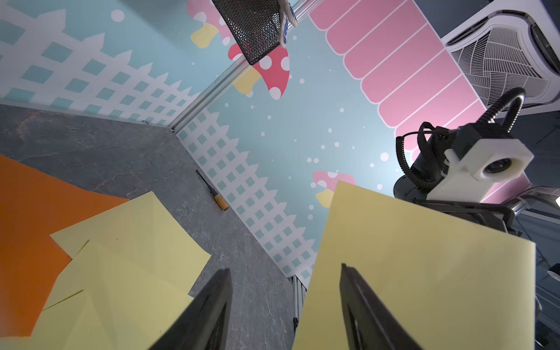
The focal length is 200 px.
1. Give me the depth of point 460,121.
approximately 70.0 cm
2. distance camera point 67,161
approximately 31.9 cm
3. How far is point 243,135 from where the picture was taken?
approximately 76.1 cm
4. Quick one: depth of point 64,223?
approximately 26.4 cm
5. Tell me the distance from the viewpoint to point 119,290.
approximately 26.8 cm
6. I'd like the distance from the camera to point 97,129.
approximately 41.1 cm
